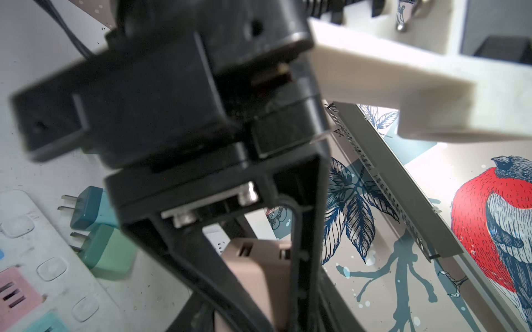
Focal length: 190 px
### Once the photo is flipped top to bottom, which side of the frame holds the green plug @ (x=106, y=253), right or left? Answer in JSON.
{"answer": "left"}

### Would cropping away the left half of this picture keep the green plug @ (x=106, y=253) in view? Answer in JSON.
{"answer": "no"}

